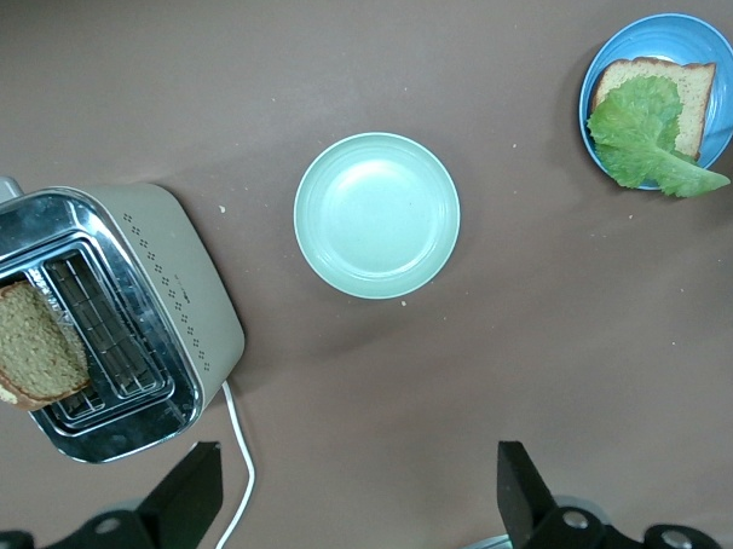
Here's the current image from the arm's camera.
the bread slice seen at (44, 370) L/R of the jaws - left
jaw tips to the bread slice seen at (44, 370) forward along the gripper's pointing direction - 23.1 centimeters
gripper lateral delta to the toaster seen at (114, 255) - 22.8 centimeters left
jaw tips to the toaster forward along the gripper's pointing direction - 24.0 centimeters
fingertips to the mint-green plate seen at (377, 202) along approach axis - 42.2 centimeters
